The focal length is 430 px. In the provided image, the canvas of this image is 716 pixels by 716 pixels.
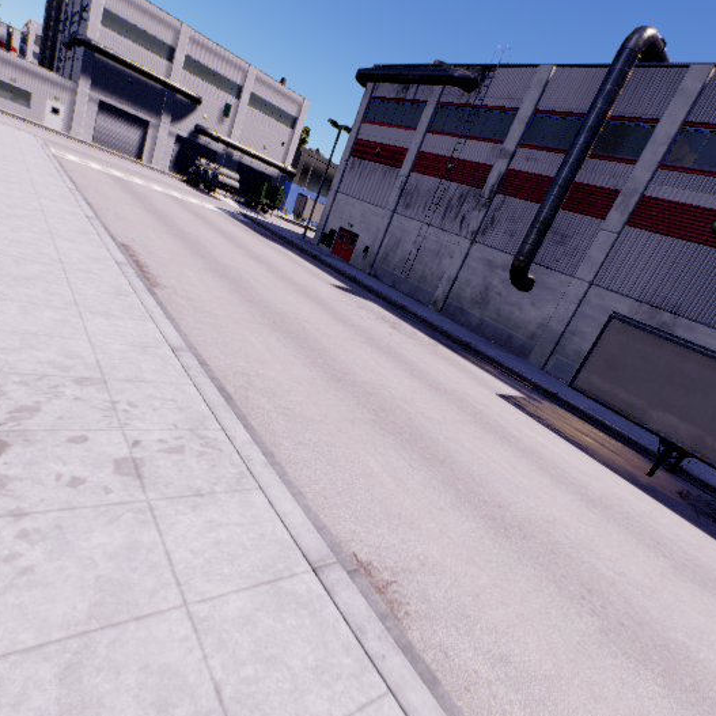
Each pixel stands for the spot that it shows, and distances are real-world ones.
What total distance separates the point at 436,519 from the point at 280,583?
3131 millimetres

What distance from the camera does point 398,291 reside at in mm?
31236

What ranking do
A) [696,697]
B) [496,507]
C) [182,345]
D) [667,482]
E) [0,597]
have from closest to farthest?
[0,597], [696,697], [496,507], [182,345], [667,482]

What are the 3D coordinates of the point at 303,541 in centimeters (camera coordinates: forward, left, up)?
(451, 57, -195)

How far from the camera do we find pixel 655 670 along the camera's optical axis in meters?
5.14

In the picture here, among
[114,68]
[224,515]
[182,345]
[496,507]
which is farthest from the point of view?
[114,68]

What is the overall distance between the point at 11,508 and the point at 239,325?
7949mm

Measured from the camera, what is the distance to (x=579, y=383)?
48.7 ft

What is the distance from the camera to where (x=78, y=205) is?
15792 mm

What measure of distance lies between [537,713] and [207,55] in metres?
63.2

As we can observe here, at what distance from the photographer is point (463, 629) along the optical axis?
4593 mm

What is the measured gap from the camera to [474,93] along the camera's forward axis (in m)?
28.9

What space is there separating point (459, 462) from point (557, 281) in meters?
18.2

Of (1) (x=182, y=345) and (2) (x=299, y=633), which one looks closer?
(2) (x=299, y=633)

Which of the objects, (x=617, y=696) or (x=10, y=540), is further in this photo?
(x=617, y=696)

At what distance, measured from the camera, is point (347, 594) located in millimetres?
4069

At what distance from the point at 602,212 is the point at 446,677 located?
2379 centimetres

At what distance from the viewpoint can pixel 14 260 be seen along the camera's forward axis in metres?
8.74

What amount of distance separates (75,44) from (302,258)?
126 ft

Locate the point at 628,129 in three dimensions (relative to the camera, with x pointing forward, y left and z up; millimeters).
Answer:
(21826, -13301, 11159)

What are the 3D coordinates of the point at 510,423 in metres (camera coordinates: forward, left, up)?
(12.56, -4.44, -1.93)

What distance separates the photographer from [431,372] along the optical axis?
47.3 ft

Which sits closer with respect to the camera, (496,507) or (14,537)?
(14,537)
